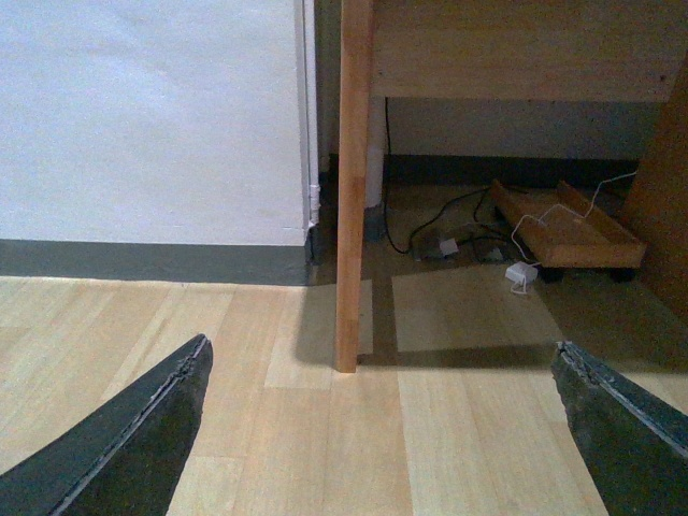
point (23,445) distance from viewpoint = 65.7 cm.
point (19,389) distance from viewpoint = 75.9 cm.
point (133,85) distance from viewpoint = 86.0 cm.
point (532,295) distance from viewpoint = 101.7 cm.
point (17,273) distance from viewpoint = 110.0 cm.
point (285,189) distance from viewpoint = 99.3 cm.
